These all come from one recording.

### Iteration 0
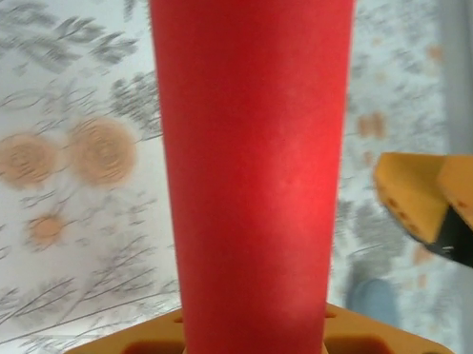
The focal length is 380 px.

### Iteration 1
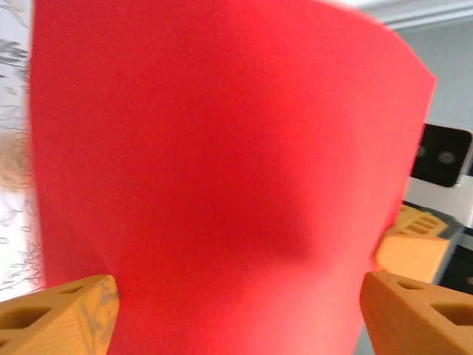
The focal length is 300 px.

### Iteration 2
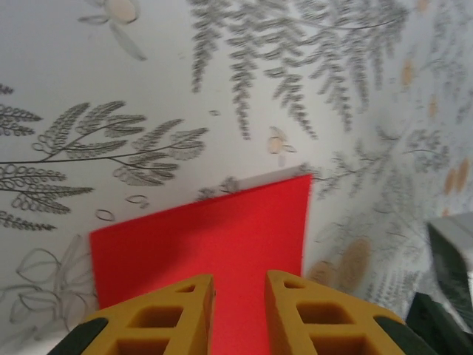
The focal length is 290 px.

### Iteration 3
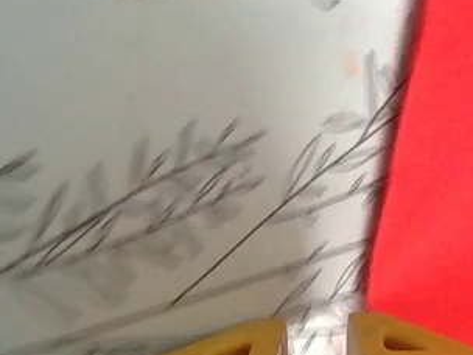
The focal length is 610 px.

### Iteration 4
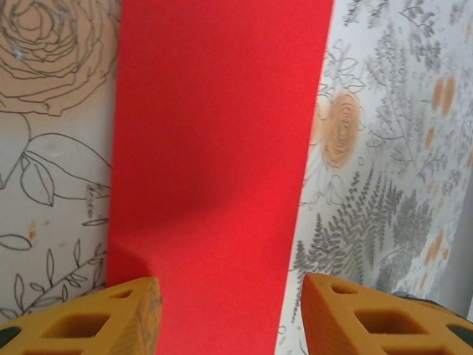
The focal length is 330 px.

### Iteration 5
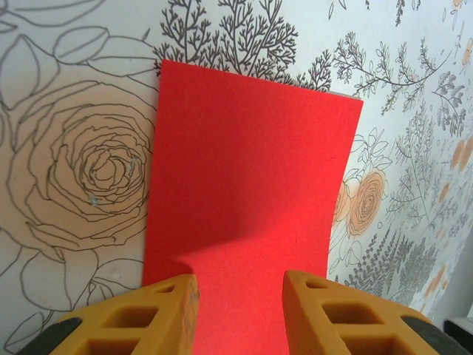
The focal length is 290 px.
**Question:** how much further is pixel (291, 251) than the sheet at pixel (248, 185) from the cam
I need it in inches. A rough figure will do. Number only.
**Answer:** 1

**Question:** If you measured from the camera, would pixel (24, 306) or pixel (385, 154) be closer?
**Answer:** pixel (24, 306)

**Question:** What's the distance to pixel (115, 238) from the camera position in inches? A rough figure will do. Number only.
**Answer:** 3

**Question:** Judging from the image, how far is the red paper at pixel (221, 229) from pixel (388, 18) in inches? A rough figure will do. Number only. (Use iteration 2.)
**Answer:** 6

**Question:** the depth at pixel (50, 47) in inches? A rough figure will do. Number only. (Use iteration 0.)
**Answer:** 8

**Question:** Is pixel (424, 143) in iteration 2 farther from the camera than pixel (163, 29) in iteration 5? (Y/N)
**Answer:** Y.

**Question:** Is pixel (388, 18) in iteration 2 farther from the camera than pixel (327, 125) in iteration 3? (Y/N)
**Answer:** Y.

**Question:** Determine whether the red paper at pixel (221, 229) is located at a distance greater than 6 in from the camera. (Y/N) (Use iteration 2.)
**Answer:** N.

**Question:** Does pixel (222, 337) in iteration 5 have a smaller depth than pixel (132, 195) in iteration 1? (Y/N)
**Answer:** N.

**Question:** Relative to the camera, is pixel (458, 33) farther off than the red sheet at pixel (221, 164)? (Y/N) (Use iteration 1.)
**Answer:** Y.

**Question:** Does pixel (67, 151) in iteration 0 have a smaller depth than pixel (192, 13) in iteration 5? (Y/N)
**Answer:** N.

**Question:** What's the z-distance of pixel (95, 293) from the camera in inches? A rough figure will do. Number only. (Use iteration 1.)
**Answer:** 3

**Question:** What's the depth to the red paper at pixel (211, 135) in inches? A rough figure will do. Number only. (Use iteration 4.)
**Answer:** 4

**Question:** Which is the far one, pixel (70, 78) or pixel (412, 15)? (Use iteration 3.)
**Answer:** pixel (412, 15)

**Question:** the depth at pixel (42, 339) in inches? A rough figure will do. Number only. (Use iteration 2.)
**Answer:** 3

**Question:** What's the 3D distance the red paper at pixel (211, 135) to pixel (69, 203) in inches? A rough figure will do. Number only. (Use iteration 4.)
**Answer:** 2

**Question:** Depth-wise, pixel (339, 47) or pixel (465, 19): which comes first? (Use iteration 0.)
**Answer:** pixel (339, 47)

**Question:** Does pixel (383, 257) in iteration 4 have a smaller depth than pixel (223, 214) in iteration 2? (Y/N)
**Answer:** N.

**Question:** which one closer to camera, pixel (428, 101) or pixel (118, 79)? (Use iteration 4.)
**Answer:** pixel (118, 79)

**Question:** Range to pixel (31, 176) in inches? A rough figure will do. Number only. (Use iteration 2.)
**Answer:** 3

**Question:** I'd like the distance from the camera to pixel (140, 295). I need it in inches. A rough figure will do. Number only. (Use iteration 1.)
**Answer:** 4

